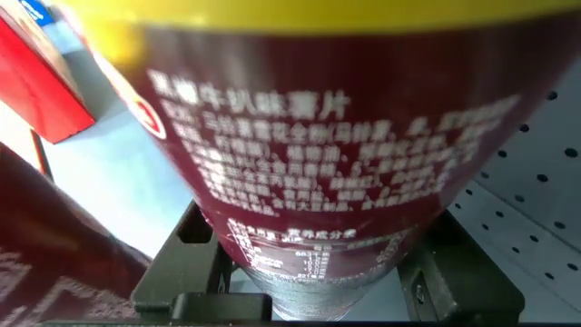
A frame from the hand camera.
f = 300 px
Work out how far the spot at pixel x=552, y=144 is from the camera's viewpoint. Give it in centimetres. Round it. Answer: 14cm.
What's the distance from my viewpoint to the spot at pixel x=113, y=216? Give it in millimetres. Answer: 283mm.
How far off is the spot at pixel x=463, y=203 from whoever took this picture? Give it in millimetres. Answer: 216mm.
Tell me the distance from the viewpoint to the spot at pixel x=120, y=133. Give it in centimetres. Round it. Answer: 34cm.
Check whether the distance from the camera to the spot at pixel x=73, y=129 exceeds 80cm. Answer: No.
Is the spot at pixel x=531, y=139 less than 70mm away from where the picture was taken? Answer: No.
